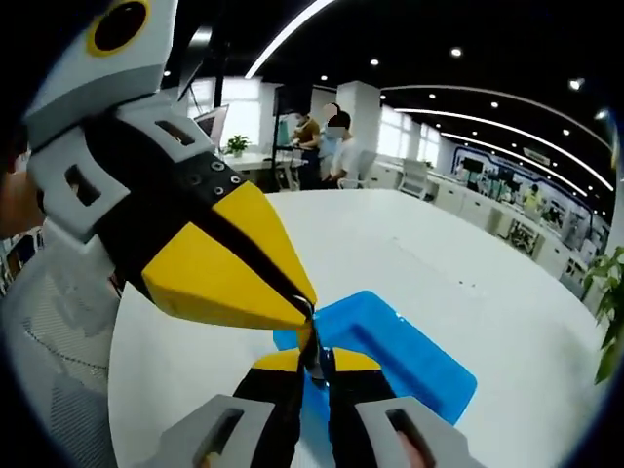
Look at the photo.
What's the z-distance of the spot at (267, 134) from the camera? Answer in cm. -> 356.4 centimetres.
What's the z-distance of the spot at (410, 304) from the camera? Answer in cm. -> 29.2 centimetres.
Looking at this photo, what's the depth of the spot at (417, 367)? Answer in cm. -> 17.3 centimetres.
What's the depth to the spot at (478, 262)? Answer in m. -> 0.427 metres.
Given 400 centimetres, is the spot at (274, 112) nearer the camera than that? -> Yes.
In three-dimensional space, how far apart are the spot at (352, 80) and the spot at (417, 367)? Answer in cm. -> 458.7 centimetres.
